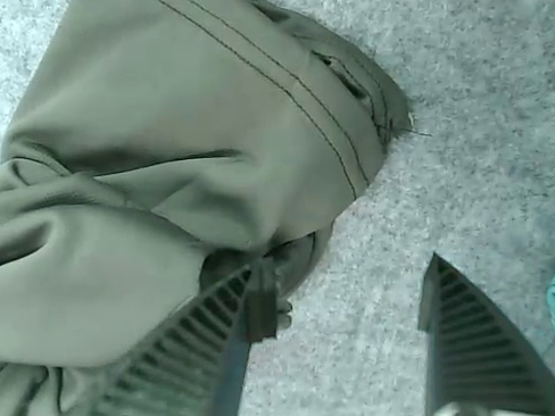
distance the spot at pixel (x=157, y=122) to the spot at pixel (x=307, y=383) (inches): 5.3
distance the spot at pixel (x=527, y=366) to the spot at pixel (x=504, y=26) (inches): 5.3
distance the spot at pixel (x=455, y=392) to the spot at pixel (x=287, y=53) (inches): 5.2
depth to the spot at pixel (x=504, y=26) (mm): 180
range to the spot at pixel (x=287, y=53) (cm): 18.3
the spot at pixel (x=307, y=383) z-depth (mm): 241
